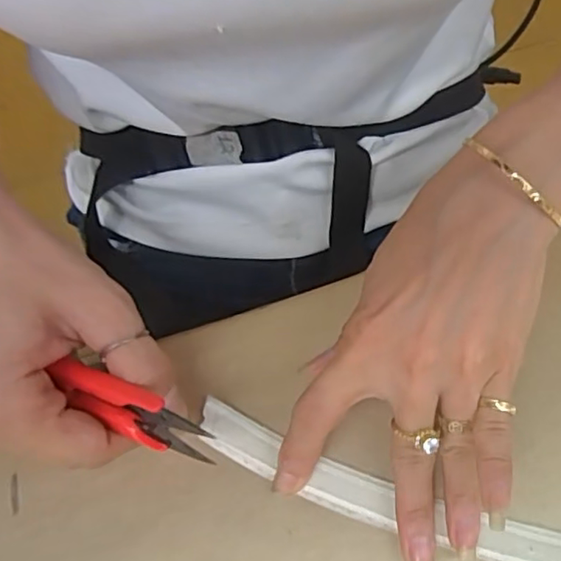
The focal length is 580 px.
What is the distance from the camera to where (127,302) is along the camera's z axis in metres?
0.249

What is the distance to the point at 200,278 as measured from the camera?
0.387 meters

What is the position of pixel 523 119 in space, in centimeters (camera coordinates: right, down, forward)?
(9.4, -6.0, 21.2)

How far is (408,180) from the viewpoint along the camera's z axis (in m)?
0.349

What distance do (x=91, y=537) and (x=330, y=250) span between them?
190mm

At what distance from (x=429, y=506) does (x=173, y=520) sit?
107 millimetres

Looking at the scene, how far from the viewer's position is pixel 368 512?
0.764 feet

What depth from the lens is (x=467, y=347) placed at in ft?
0.671

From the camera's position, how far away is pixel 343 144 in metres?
0.330

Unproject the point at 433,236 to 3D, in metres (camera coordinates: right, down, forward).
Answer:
(0.060, -0.016, 0.217)

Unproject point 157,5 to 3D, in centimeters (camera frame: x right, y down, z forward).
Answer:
(-3.5, -8.8, 21.8)

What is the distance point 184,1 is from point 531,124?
0.416ft

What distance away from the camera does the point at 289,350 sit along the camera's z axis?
0.278 metres

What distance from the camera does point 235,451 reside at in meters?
0.256

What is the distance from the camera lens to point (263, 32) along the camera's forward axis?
0.763 ft
